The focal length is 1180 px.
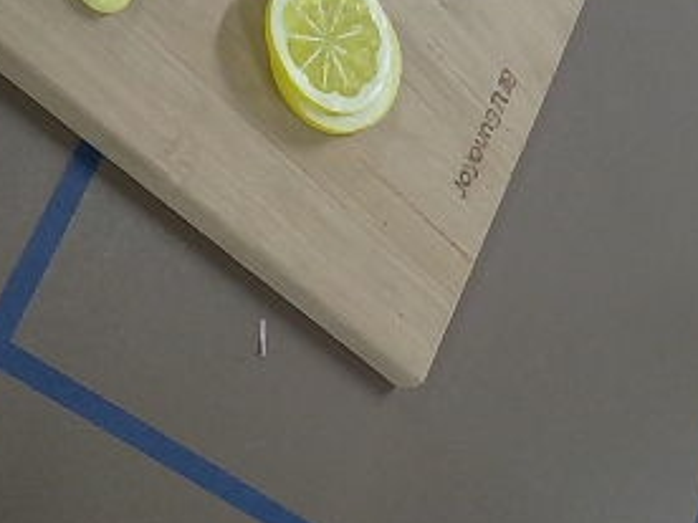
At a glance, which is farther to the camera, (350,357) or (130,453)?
(350,357)

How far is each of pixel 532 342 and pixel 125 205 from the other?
0.723 feet

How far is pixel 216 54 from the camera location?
44.7cm

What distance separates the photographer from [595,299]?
0.59 meters

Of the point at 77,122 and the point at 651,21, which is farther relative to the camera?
the point at 651,21

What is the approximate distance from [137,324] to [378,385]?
117 mm

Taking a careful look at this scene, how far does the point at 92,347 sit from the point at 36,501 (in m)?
0.06

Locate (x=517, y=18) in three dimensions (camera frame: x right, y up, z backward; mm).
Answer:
(77, 111, -559)

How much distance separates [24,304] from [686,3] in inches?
17.04

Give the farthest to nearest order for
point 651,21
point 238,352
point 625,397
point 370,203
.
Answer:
point 651,21 → point 625,397 → point 370,203 → point 238,352

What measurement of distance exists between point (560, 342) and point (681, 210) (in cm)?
12.6

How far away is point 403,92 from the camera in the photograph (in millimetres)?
507

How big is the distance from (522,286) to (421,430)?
3.76 inches

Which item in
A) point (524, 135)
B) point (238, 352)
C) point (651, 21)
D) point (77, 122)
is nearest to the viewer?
point (77, 122)

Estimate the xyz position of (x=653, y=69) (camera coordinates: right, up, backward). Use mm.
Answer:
(163, 102, -647)

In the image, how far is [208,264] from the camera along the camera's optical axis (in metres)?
0.45

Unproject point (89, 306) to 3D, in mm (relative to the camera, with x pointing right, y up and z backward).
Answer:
(-92, -16, -417)

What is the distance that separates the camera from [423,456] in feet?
1.67

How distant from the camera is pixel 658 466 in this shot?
612mm

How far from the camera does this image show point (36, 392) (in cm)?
39.9

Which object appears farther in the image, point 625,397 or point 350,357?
point 625,397

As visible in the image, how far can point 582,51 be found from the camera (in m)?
0.61

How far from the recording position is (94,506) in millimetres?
407
